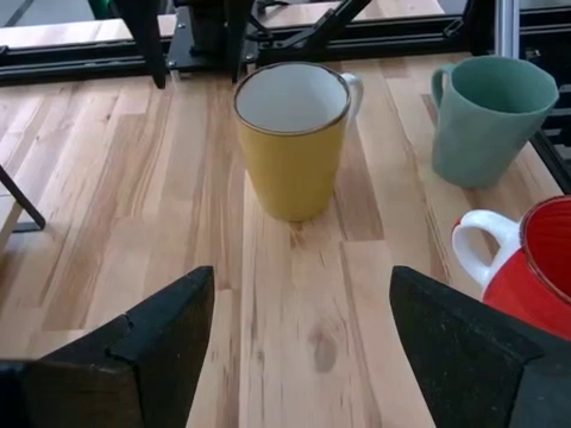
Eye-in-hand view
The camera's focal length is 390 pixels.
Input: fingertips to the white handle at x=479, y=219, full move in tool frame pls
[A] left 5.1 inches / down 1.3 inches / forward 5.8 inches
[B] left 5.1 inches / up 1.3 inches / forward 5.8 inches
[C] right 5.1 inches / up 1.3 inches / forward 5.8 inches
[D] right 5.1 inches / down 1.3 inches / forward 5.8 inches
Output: D
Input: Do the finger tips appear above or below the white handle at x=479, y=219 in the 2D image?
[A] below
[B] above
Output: A
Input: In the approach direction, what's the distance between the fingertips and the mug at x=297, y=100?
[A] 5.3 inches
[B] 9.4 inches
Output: B
